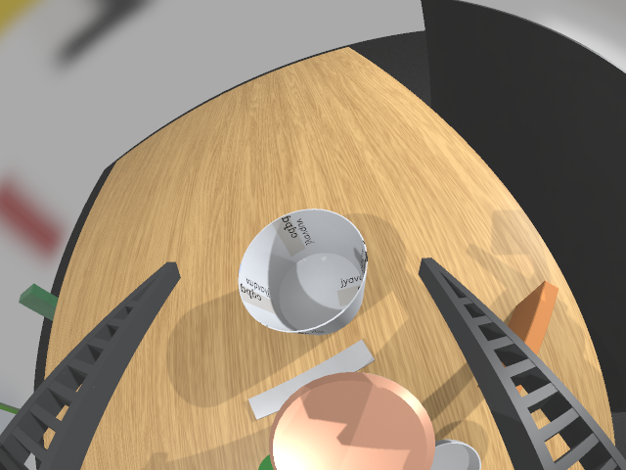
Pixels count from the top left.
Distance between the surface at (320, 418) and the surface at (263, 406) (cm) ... 13.5
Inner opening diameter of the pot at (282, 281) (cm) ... 10.3
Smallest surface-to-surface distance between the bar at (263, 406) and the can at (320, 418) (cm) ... 0.6
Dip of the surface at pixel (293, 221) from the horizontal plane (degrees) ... 80
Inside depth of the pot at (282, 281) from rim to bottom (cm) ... 5.8
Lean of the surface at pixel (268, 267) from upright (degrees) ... 10
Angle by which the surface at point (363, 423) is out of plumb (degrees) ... 90
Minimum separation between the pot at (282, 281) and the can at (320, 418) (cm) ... 3.7
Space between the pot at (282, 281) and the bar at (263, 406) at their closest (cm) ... 1.8
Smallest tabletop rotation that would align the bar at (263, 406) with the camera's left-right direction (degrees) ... 27
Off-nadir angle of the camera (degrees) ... 38
